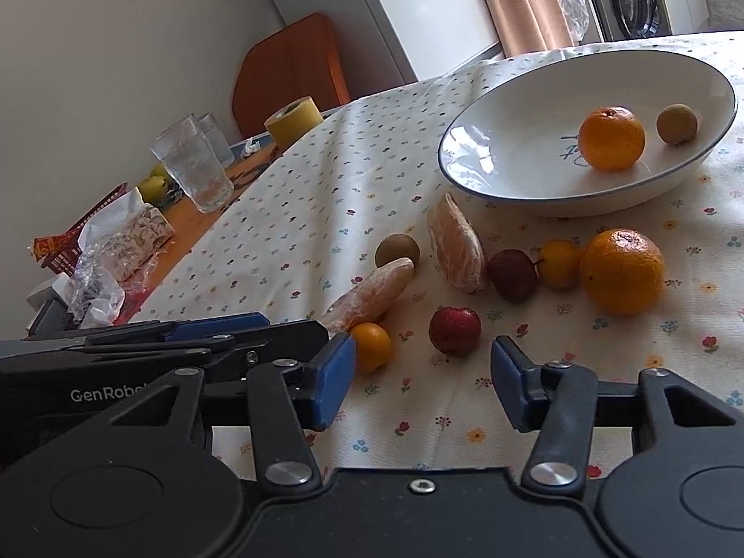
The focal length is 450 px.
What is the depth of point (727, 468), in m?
0.049
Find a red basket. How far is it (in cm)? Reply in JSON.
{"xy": [63, 259], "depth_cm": 60.6}
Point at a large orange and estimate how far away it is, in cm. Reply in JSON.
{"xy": [622, 268], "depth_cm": 17.3}
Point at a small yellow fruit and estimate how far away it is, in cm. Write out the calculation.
Pixel: (558, 268)
Edges: (556, 289), (561, 239)
Apparent span = sqrt((561 - 556)^2 + (289 - 239)^2) = 50 px
Physical span: about 2.4 cm
Depth = focal length * physical span / apparent span = 450 * 2.4 / 50 = 21.6 cm
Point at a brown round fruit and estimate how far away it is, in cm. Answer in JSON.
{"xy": [675, 123], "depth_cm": 24.5}
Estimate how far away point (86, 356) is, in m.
0.118
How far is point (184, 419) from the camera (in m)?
0.067
